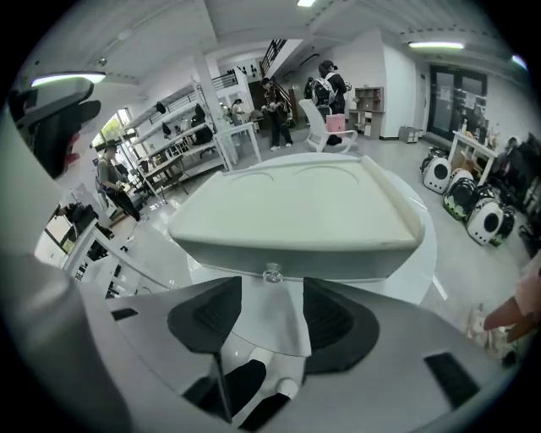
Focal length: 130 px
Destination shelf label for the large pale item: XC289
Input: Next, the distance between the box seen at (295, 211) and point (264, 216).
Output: Roughly 1.1 inches.
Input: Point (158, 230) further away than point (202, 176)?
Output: Nope
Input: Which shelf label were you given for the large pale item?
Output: The shelf label for the large pale item is XC289.
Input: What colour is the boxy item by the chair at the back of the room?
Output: Pink
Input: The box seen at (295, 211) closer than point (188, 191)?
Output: Yep
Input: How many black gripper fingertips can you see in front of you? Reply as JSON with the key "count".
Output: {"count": 2}
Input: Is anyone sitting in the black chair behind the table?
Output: The chair behind the table is white, not black, and nobody is sitting in it.
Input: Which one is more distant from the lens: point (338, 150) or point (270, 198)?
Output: It would be point (338, 150).
